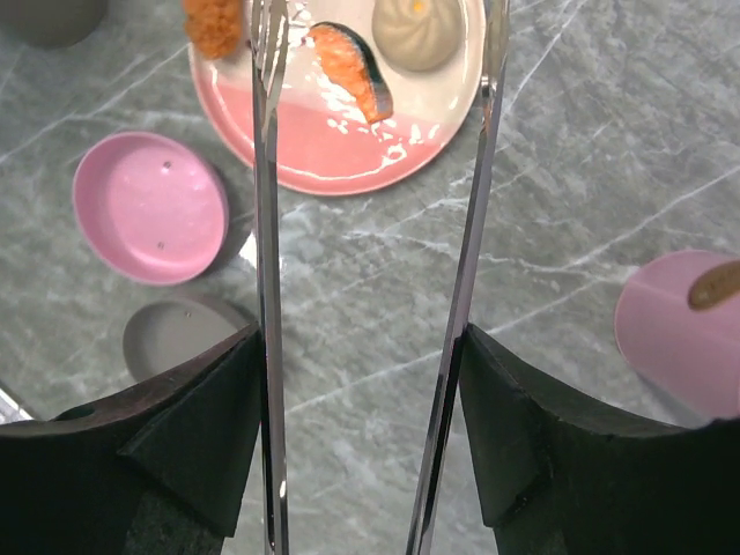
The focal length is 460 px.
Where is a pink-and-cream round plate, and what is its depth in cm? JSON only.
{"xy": [332, 155], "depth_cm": 33.3}
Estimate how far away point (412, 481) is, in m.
0.375
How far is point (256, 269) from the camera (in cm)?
35.9
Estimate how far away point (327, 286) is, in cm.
35.6
